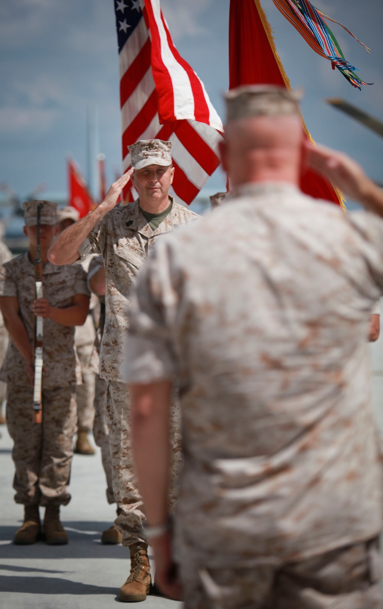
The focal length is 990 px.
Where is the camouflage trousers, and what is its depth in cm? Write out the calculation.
Position in the image: (126, 461)
Endpoints: (123, 383), (139, 540)
Size in pixels = sqrt((139 - 123)^2 + (540 - 383)^2) = 158 px
Actual size ≈ 64.6 cm
Depth = focal length * actual size / size in pixels = 990 * 64.6 / 158 = 404.8 cm
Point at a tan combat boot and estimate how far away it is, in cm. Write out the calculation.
Position in the image: (137, 575)
Endpoints: (133, 602), (142, 543)
Size in pixels = sqrt((142 - 133)^2 + (602 - 543)^2) = 60 px
Actual size ≈ 24.0 cm
Depth = focal length * actual size / size in pixels = 990 * 24.0 / 60 = 396.0 cm
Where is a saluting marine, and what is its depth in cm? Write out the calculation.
Position in the image: (122, 271)
Endpoints: (130, 147), (130, 600)
Size in pixels = 600 - 147 = 453 px
Actual size ≈ 187.7 cm
Depth = focal length * actual size / size in pixels = 990 * 187.7 / 453 = 410.2 cm
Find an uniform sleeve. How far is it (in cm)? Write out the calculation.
Position in the image: (153, 323)
Endpoints: (147, 382), (164, 240)
Size in pixels = sqrt((164 - 147)^2 + (382 - 240)^2) = 143 px
Actual size ≈ 35.9 cm
Depth = focal length * actual size / size in pixels = 990 * 35.9 / 143 = 248.5 cm
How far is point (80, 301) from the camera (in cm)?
494.8
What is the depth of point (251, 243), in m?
2.45
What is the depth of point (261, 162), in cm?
248.3
